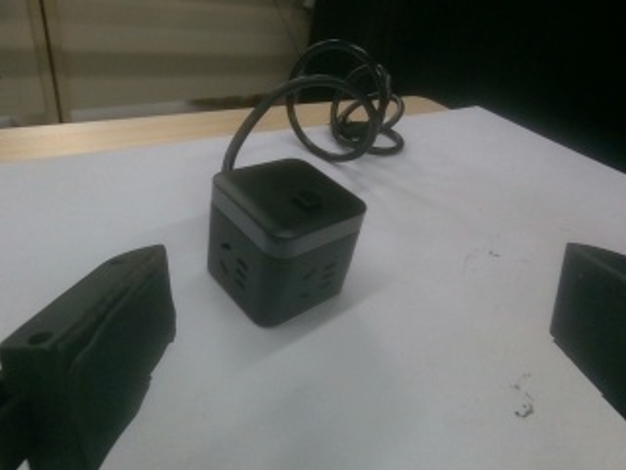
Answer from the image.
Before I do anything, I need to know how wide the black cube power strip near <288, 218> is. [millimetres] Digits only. 72
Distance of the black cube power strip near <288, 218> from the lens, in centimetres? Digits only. 18.6
